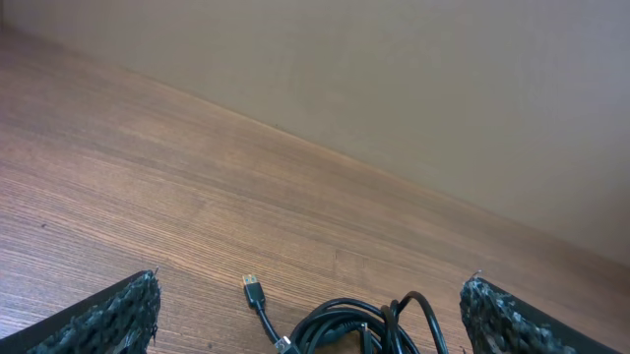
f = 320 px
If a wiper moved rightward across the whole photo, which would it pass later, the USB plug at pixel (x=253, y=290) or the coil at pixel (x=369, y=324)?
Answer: The coil.
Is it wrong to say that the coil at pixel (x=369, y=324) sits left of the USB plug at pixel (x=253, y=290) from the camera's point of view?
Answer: Yes.
